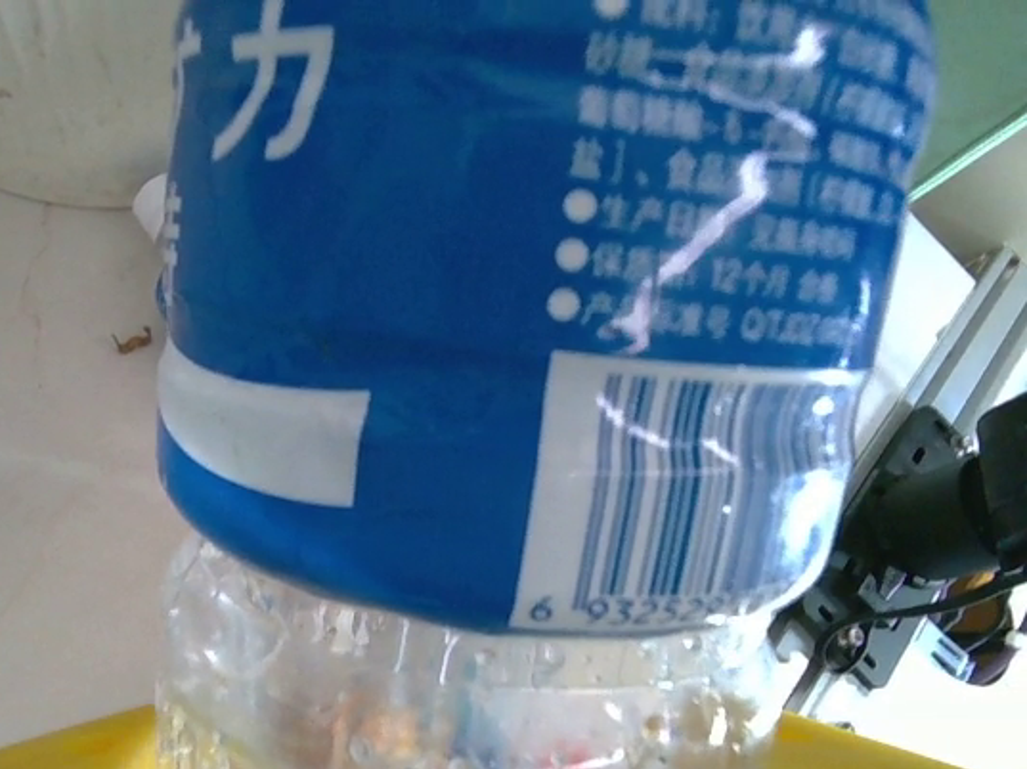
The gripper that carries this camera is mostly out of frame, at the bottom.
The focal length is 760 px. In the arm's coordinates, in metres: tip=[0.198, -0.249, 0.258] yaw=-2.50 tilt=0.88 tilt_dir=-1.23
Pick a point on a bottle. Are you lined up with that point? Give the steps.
Bottle: pixel (530, 383)
Going straight down, the gripper lands at: (428, 738)
Offset right in the picture: about -0.007 m (as if seen from straight overhead; perspective puts the point's pixel right of the landing spot)
Offset up in the picture: about 0.025 m
Picture right, in the arm's axes = (cos(yaw), sin(yaw)) = (cos(-2.50), sin(-2.50)) = (-0.801, -0.598)
Picture up, in the arm's axes = (-sin(yaw), cos(yaw)) = (0.598, -0.801)
Move = offset right * picture right + offset up * picture up = -0.007 * (-0.801, -0.598) + 0.025 * (0.598, -0.801) = (0.021, -0.016) m
New position = tip + move = (0.198, -0.249) + (0.021, -0.016) = (0.219, -0.265) m
Length of the move = sqrt(0.021^2 + (-0.016)^2) = 0.026 m
Lined up (within 0.02 m)? 0.026 >= 0.02, so no
